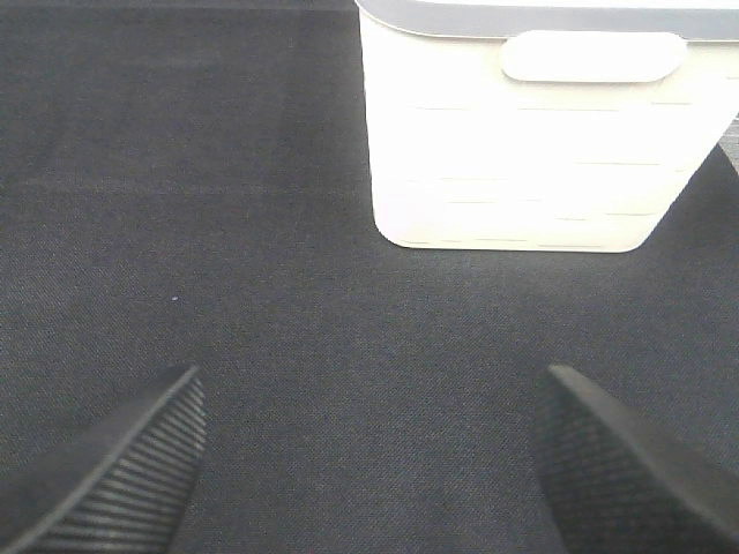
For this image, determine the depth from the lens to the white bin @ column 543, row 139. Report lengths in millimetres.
Looks like 345 millimetres.
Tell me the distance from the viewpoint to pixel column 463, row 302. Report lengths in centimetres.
Estimated at 42.2 centimetres.
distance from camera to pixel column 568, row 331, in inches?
The camera is 16.0 inches from pixel column 568, row 331.
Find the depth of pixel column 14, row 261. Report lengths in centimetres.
44.4 centimetres or so.
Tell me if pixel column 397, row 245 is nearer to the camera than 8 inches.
no
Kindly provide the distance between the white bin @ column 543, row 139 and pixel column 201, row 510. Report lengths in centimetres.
Estimated: 29.4 centimetres.
